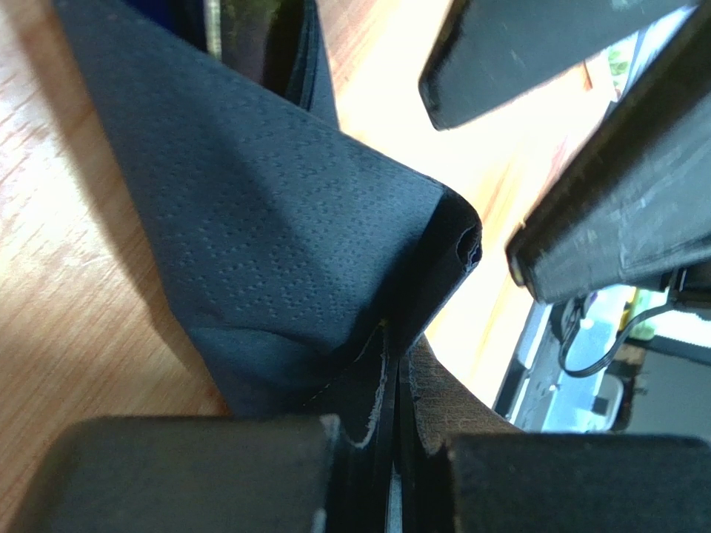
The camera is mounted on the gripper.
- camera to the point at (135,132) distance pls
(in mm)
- 69 mm
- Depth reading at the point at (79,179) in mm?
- 73 mm
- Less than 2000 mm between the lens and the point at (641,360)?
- no
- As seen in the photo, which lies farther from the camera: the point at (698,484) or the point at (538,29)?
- the point at (538,29)
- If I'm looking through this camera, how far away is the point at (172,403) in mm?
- 95 mm
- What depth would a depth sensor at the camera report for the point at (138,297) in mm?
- 84 mm
